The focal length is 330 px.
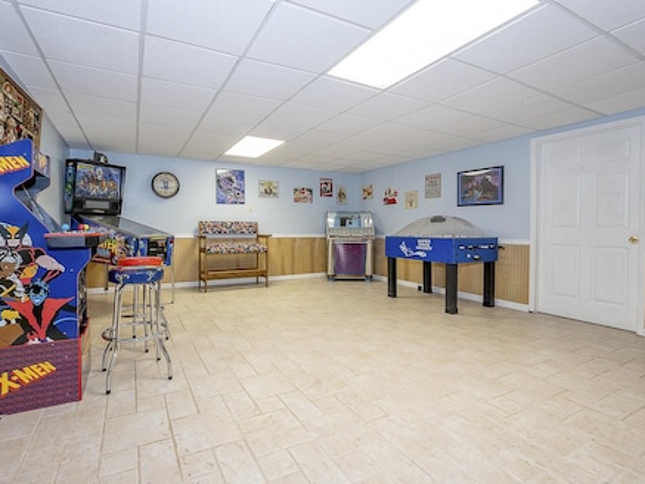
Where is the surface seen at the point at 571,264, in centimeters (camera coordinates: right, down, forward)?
(325, 29, 468)

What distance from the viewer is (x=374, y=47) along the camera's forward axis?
252cm

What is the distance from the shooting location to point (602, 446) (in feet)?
6.44

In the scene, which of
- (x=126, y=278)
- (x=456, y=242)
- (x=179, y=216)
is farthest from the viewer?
(x=179, y=216)

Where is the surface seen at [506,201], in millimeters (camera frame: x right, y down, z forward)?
(2783, -640, 5305)

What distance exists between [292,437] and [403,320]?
2729mm

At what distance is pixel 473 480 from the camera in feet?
5.38

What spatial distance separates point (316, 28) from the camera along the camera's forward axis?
7.25 feet

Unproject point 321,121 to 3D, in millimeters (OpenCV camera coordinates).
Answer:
(-56, -1575, 4217)

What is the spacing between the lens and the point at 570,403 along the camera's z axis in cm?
241

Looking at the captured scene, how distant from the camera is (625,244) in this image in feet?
13.8

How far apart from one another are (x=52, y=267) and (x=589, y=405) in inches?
146

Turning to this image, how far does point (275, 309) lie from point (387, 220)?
3746 millimetres

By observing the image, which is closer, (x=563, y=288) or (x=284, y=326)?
(x=284, y=326)

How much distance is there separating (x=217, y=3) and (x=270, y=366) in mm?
2686

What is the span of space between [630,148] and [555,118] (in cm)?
84

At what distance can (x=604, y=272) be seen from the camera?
438 cm

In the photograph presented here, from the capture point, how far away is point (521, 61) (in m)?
2.78

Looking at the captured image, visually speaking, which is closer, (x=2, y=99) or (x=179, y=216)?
(x=2, y=99)

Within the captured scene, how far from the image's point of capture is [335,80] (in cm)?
304

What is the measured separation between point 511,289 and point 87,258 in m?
5.46

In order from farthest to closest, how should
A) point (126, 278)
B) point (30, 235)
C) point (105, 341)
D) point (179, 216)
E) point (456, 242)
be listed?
point (179, 216) → point (456, 242) → point (105, 341) → point (126, 278) → point (30, 235)

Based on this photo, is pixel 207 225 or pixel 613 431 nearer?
pixel 613 431
